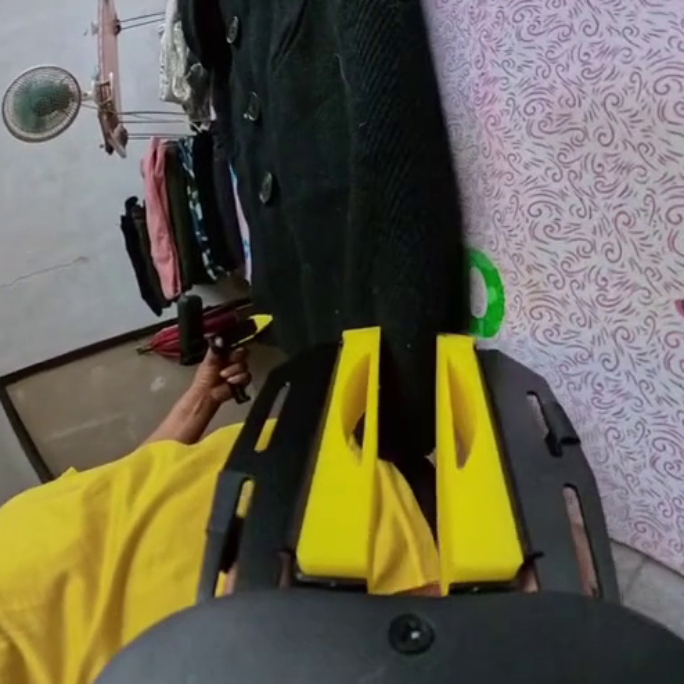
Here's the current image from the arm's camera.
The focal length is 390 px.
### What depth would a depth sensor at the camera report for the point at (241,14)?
36.0 cm.

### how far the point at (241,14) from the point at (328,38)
26.2 cm.

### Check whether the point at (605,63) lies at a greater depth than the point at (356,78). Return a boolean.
False

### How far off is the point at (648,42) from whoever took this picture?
7.5 cm.

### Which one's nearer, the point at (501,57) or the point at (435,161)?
The point at (501,57).

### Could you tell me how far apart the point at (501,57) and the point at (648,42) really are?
6.9 cm.

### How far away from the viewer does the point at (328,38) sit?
21.3 cm.

